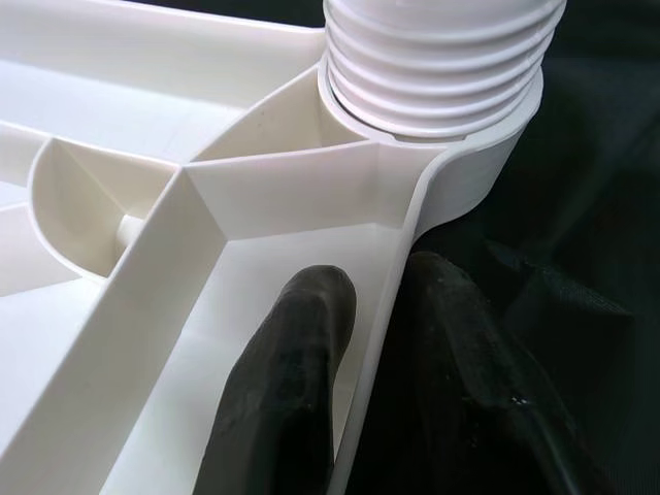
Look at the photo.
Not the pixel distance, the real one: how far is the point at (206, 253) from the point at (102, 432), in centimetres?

roughly 5.7 centimetres

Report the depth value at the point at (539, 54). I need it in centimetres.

roughly 8.9 centimetres

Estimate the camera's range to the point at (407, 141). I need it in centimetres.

roughly 10.7 centimetres

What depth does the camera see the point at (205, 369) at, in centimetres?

roughly 11.9 centimetres

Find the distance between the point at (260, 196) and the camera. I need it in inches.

roughly 4.9 inches

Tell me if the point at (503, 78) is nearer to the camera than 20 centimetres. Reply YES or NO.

YES

